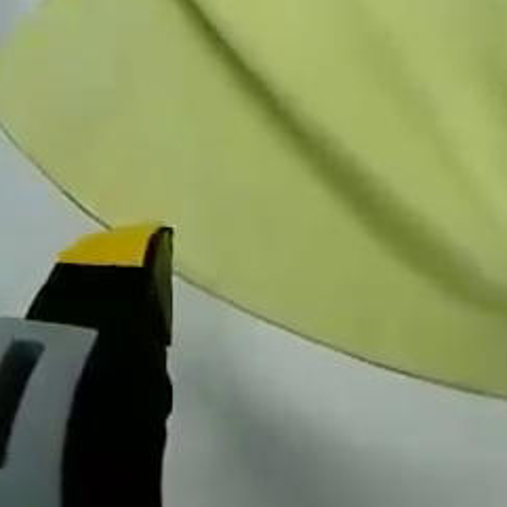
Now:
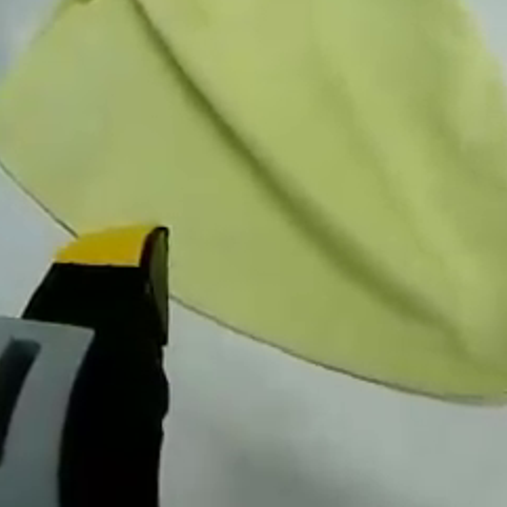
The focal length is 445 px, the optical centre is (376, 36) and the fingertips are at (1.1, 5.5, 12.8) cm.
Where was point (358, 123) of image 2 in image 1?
[409, 78]
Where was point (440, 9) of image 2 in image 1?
out of view
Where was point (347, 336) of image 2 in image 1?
[396, 326]
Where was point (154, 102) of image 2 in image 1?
[176, 58]
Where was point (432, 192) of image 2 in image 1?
[494, 156]
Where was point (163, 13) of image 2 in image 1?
out of view
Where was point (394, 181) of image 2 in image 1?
[451, 145]
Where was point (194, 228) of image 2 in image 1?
[221, 202]
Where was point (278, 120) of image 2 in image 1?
[317, 77]
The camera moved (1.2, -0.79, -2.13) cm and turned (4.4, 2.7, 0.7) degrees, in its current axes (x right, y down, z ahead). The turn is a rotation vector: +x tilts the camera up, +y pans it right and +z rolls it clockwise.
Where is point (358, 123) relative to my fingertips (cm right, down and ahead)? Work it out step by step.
Same point in image 1: (409, 78)
Lens distortion: small
With the camera's turn undone = (409, 78) rotated by (-4.4, -2.7, -0.7) degrees = (389, 112)
Parallax in x = 389 - 358 = 31 px
Pixels from centre = 389 - 376 = 13 px
Depth = (focal length × move right - pixels from centre × move ahead) / parallax = (445 × 1.2 - 13 × (-2.13)) / 31 = (534 - (-27.69)) / 31 = 561.69 / 31 = 18.1 cm
Right of the camera = (x - centre x) × depth / focal length = (358 - 376) × 18.1 / 445 = -0.7 cm
Down from the camera = (y - centre y) × depth / focal length = (123 - 36) × 18.1 / 445 = 3.5 cm
Offset = (right, down, depth) - fingertips = (-0.7, 3.5, 18.1) - (1.1, 5.5, 12.8) = (-1.8, -2.0, 5.3) cm
Between the fingers? no
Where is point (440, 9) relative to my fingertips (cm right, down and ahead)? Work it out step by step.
Same point in image 1: out of view, so can't triangulate
Depth by eye ≈ 21.0 cm
Right of the camera = (x - centre x) × depth / focal length = (440 - 376) × 21.0 / 445 = 3.0 cm
Down from the camera = (y - centre y) × depth / focal length = (9 - 36) × 21.0 / 445 = -1.3 cm
Offset = (right, down, depth) - fingertips = (3.0, -1.3, 21.0) - (1.1, 5.5, 12.8) = (1.9, -6.8, 8.2) cm
Between the fingers? no
